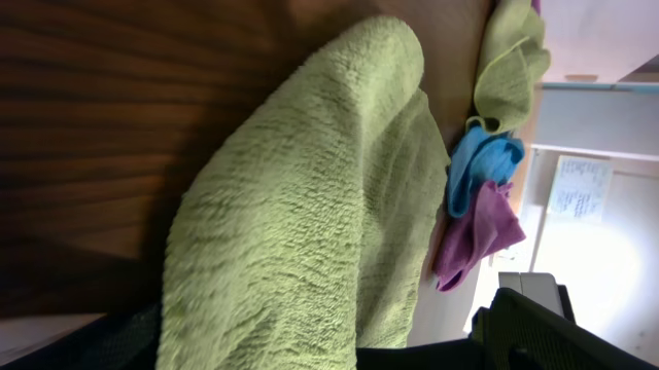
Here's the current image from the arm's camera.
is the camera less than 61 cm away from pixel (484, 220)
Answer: Yes
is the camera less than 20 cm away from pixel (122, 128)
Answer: Yes
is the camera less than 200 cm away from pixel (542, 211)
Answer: No
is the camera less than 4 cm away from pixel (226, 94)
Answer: No
